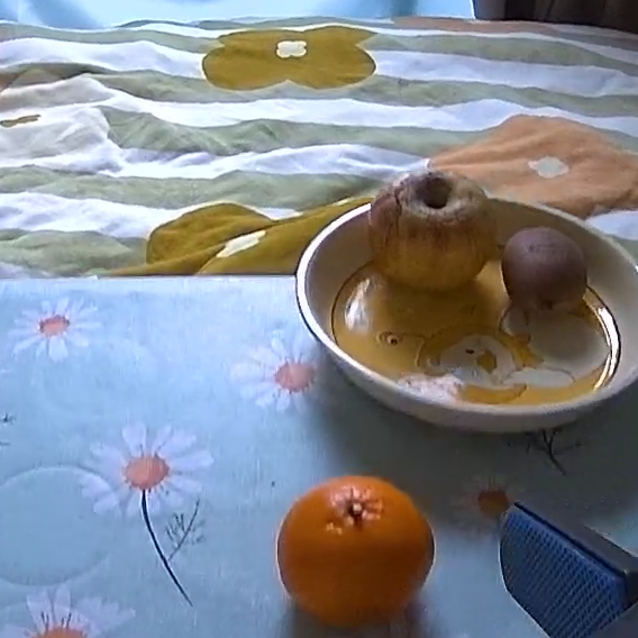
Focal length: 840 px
Prompt: To back away from the yellow apple, should the gripper move toward the right or left side of the image? Answer in JSON.
Response: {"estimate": "left"}

Prompt: Should a planner that only sees the left half of the picture be able to grasp the yellow apple? Answer in JSON.
Response: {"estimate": "no"}

